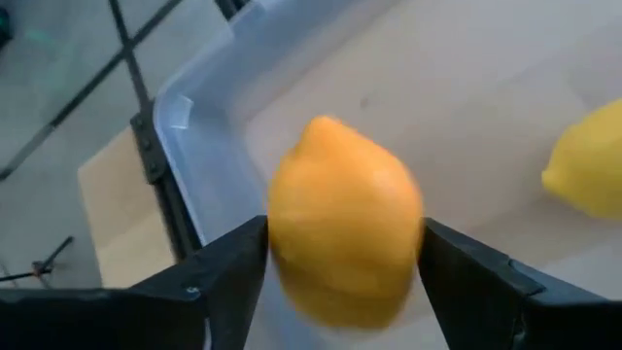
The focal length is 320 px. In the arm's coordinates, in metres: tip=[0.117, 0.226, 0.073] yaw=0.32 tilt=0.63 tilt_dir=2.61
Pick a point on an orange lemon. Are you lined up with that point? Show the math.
Orange lemon: at (345, 233)
Going straight down, the gripper lands at: (342, 233)
Offset right in the picture ~ 0.009 m
Offset up in the picture ~ 0.002 m
Picture right, in the arm's axes = (cos(yaw), sin(yaw)) = (cos(0.32), sin(0.32)) = (0.949, 0.315)
Picture up, in the arm's axes = (-sin(yaw), cos(yaw)) = (-0.315, 0.949)
Move = offset right * picture right + offset up * picture up = 0.009 * (0.949, 0.315) + 0.002 * (-0.315, 0.949) = (0.008, 0.005) m
Goal = tip + move = (0.117, 0.226) + (0.008, 0.005) = (0.125, 0.231) m
Distance to move = sqrt(0.008**2 + 0.005**2) = 0.009 m
Lined up (within 0.02 m)? 0.009 < 0.02, so yes
